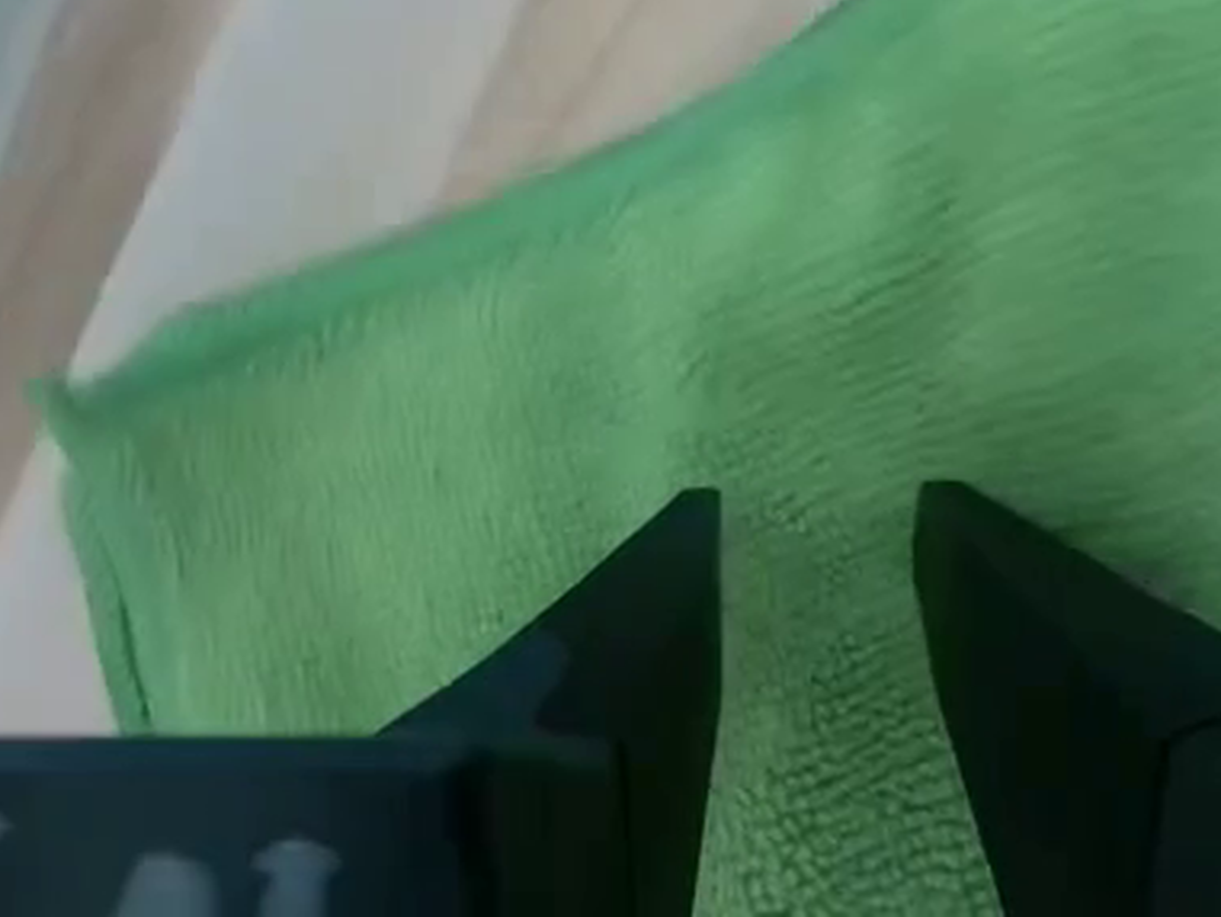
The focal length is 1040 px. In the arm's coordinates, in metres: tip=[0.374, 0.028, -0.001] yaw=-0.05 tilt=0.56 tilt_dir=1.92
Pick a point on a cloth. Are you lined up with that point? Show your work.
Cloth: at (812, 604)
Spot straight below the gripper: (820, 530)
Gap right in the picture ≈ -0.001 m
Gap up in the picture ≈ -0.008 m
Picture right, in the arm's axes = (cos(yaw), sin(yaw)) = (cos(-0.05), sin(-0.05)) = (0.999, -0.050)
Picture up, in the arm's axes = (-sin(yaw), cos(yaw)) = (0.050, 0.999)
Move = gap right · picture right + gap up · picture up = -0.001 · (0.999, -0.050) + (-0.008) · (0.050, 0.999) = (-0.001, -0.008) m
Target = tip + move = (0.374, 0.028) + (-0.001, -0.008) = (0.373, 0.020) m
Distance to move = √((-0.001)² + (-0.008)²) = 0.008 m
Lined up (within 0.02 m)? 0.008 < 0.02, so yes
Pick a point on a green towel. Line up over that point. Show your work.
Green towel: at (812, 703)
Spot straight below the gripper: (820, 530)
Gap right in the picture ≈ -0.001 m
Gap up in the picture ≈ -0.018 m
Picture right, in the arm's axes = (cos(yaw), sin(yaw)) = (cos(-0.05), sin(-0.05)) = (0.999, -0.050)
Picture up, in the arm's axes = (-sin(yaw), cos(yaw)) = (0.050, 0.999)
Move = gap right · picture right + gap up · picture up = -0.001 · (0.999, -0.050) + (-0.018) · (0.050, 0.999) = (-0.002, -0.018) m
Target = tip + move = (0.374, 0.028) + (-0.002, -0.018) = (0.372, 0.010) m
Distance to move = √((-0.002)² + (-0.018)²) = 0.018 m
Lined up before the move (within 0.02 m)? 0.018 < 0.02, so yes
